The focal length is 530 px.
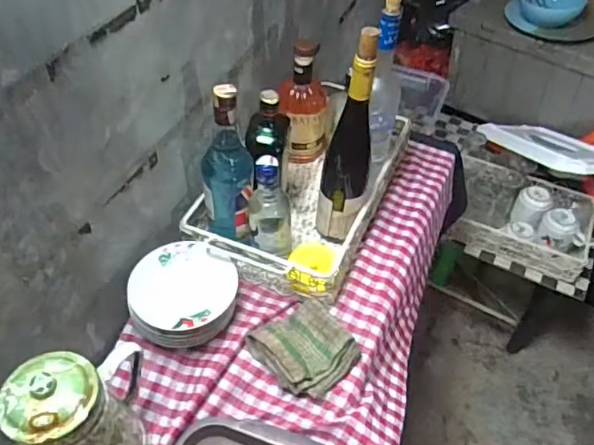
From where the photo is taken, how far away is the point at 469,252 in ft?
4.46

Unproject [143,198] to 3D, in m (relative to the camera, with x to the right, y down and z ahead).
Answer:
(-0.221, -0.035, 0.768)

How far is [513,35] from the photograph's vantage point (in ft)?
4.83

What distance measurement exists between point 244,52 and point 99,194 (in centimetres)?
38.6

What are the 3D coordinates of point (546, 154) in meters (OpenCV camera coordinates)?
(0.634, -0.172, 1.356)

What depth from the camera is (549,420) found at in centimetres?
149.8

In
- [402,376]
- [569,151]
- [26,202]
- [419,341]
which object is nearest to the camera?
[26,202]

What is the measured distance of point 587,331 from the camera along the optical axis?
1673 millimetres

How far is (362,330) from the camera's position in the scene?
0.77 meters

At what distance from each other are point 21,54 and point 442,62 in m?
1.61

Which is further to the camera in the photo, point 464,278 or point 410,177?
point 464,278

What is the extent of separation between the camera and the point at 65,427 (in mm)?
524

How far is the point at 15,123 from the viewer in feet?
1.70

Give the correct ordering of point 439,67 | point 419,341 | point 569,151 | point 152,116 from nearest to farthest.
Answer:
point 152,116
point 569,151
point 419,341
point 439,67

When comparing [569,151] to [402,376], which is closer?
[402,376]

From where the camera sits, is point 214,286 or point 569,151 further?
point 569,151

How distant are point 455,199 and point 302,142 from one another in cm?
37.8

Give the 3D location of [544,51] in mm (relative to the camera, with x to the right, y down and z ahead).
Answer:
(683, -472, 1470)

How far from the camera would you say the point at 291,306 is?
806 millimetres

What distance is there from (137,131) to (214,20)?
224mm

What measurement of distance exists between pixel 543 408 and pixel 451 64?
1.08 m

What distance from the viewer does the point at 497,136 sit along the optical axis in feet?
4.92

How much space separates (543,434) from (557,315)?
0.38m
